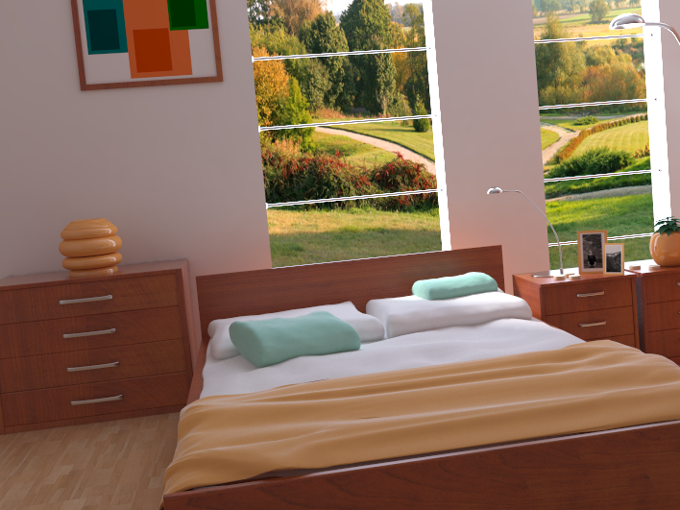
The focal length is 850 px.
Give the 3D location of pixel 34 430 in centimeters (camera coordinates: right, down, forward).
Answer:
(-128, 74, 368)

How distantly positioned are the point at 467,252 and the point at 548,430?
196 cm

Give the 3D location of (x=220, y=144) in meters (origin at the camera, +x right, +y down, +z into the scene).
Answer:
(-0.56, -0.52, 4.06)

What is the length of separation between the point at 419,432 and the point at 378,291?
186cm

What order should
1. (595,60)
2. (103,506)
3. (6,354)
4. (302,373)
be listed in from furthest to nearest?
(595,60) → (6,354) → (302,373) → (103,506)

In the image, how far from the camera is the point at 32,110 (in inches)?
156

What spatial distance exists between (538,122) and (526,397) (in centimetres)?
223

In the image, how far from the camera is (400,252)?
249 inches

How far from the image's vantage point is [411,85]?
20.4 feet

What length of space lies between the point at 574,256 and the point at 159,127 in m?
3.49

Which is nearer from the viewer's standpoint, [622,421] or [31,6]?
[622,421]

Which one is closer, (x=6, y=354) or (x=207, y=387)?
(x=207, y=387)

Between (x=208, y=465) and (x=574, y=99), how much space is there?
191 inches

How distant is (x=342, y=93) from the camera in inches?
244

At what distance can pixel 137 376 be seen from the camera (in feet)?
12.2

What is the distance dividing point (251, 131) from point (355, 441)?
2.28 m

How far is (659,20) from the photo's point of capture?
168 inches

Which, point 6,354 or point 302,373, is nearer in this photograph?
point 302,373

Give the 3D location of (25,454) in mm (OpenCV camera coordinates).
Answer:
(-1199, 762, 3360)

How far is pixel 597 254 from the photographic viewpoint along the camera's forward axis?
12.2ft

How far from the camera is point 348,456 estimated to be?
2.04 metres

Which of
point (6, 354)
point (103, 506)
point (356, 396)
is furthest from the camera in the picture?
point (6, 354)

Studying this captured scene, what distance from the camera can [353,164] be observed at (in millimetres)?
6241
